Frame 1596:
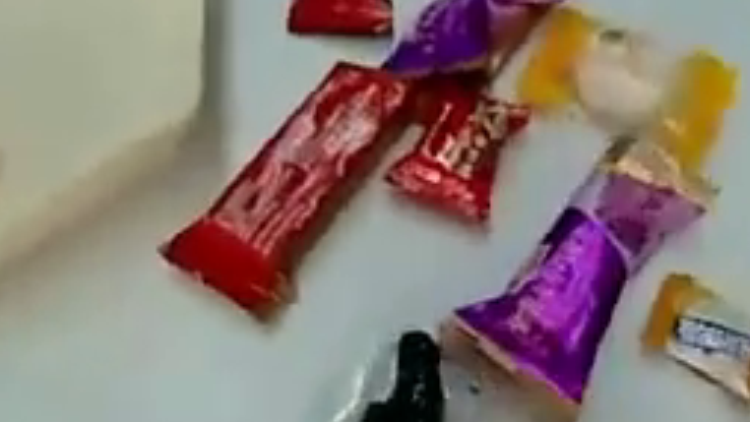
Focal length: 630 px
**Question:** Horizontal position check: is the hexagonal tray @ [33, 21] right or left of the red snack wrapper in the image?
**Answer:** left

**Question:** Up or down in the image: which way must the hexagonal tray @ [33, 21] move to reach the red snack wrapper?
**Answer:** down

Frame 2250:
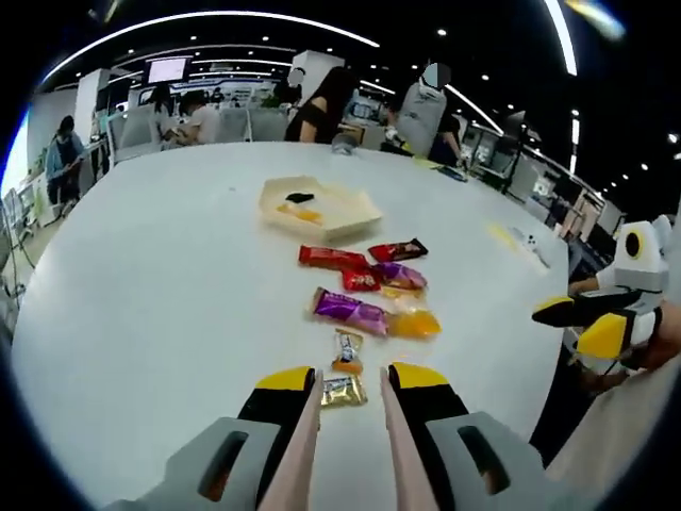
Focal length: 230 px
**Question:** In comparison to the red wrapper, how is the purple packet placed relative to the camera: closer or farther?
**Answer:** closer

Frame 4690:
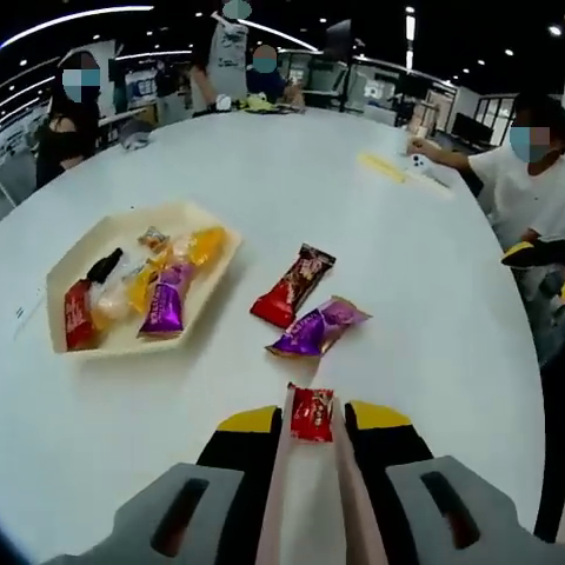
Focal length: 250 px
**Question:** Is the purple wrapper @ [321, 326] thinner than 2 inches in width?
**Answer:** yes

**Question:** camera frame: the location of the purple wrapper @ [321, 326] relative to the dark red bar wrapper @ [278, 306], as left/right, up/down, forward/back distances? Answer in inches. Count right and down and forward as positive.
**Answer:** [+1.3, +0.5, -0.8]

